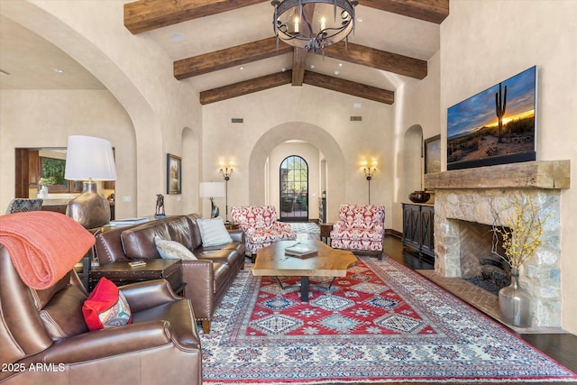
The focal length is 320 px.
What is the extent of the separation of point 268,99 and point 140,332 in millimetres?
8101

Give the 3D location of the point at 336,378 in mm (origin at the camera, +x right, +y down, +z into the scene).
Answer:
(312, 1201, 2080)

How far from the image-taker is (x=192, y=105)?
7887 mm

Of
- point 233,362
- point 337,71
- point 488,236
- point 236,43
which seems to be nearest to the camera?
point 233,362

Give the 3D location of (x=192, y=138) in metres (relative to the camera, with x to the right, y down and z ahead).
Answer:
(-2.47, -1.39, 8.28)

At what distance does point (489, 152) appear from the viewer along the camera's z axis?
3525 millimetres

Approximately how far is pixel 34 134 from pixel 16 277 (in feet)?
24.1

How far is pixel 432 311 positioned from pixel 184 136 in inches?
276

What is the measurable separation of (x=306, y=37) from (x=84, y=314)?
3.06 metres

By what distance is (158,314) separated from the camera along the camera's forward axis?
194cm

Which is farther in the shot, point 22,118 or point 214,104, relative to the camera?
point 214,104

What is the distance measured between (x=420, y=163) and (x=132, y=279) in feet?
22.8

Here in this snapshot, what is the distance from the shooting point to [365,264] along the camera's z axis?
5.27m

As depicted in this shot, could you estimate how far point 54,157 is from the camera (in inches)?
352

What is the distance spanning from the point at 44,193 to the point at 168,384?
6.50 m

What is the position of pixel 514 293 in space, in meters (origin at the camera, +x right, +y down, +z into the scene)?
(2.01, 0.90, 2.87)

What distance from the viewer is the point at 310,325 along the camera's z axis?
2.90 meters

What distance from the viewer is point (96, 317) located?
5.16 ft

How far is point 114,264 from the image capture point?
266 centimetres

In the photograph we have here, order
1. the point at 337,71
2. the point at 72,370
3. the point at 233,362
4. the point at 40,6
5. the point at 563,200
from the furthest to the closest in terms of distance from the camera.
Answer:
the point at 337,71 > the point at 40,6 > the point at 563,200 > the point at 233,362 > the point at 72,370

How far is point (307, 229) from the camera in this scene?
10562 millimetres

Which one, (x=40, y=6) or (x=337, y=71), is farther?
(x=337, y=71)

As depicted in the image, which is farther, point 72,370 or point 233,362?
point 233,362
